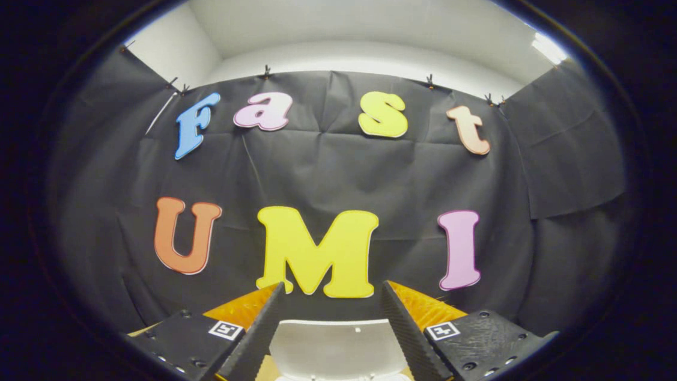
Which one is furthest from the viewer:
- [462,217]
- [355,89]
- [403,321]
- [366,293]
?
[355,89]

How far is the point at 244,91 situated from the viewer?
692mm

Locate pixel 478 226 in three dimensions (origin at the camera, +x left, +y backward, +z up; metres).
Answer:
(-0.488, -0.525, -0.136)

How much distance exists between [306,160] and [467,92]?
99.9 cm

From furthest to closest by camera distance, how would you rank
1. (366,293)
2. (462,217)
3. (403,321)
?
(462,217), (366,293), (403,321)

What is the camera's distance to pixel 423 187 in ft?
1.921

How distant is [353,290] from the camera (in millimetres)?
475

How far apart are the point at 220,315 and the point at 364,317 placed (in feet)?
1.751

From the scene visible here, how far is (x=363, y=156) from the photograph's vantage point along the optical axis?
24.01 inches

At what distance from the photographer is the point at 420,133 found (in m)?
0.653

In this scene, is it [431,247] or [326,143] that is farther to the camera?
[326,143]

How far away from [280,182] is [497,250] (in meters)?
0.828

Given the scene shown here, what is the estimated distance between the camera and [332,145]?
2.026 feet

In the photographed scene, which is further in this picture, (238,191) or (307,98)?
(307,98)

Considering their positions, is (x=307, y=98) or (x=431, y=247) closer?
(x=431, y=247)

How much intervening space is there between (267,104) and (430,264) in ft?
2.906

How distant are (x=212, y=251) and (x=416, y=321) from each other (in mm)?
604

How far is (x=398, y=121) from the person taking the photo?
665 mm

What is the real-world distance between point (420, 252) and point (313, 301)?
0.358 m

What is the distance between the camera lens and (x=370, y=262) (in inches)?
19.81

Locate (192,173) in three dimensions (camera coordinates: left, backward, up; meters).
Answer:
(0.527, -0.544, 0.076)

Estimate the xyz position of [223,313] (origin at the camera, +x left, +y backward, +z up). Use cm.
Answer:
(6.9, -7.5, -8.2)

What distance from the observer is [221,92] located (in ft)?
2.220
